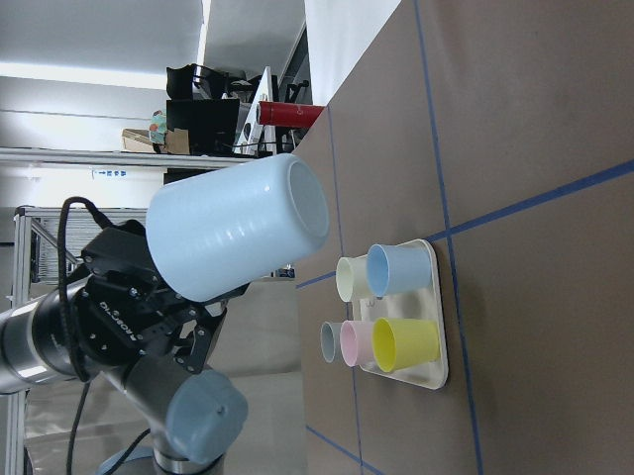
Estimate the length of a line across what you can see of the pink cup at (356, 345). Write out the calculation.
True span: about 6.9 cm
Edges: (356, 320), (357, 364)
Apparent span = sqrt((357 - 356)^2 + (364 - 320)^2) = 44 px
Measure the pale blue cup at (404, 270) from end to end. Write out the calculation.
True span: about 9.4 cm
Edges: (367, 270), (431, 270)
Apparent span = 431 - 367 = 64 px
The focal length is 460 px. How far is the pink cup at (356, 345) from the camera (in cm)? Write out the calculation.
Depth = focal length * true span / apparent span = 460 * 6.9 / 44 = 72.1 cm
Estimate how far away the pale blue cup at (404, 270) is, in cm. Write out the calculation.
Depth = focal length * true span / apparent span = 460 * 9.4 / 64 = 67.6 cm
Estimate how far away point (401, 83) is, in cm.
75.6
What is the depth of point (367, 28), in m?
1.11
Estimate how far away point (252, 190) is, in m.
0.24
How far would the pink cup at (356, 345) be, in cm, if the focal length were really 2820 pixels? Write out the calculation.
Depth = focal length * true span / apparent span = 2820 * 6.9 / 44 = 442.2 cm
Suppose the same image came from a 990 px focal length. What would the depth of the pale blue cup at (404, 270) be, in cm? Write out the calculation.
Depth = focal length * true span / apparent span = 990 * 9.4 / 64 = 145.4 cm
